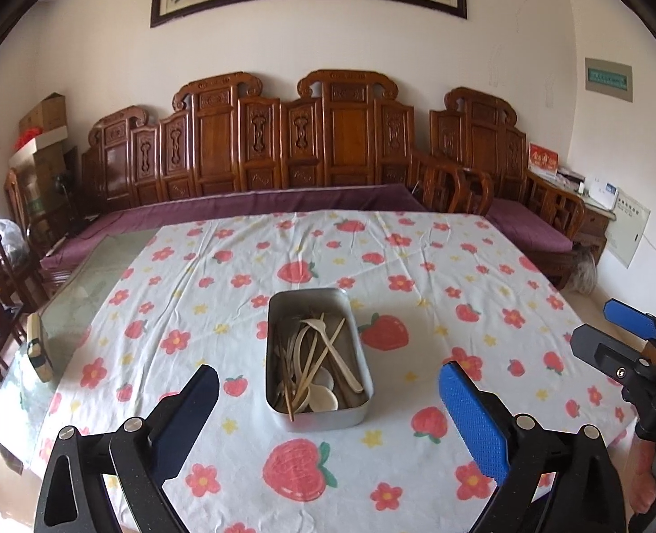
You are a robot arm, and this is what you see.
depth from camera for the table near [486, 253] 63.7 centimeters
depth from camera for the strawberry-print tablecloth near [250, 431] 28.0 centimeters
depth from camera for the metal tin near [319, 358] 35.3 centimeters
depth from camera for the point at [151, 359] 36.0 centimeters
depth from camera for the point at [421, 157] 119.9 centimeters
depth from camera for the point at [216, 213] 112.6 centimeters
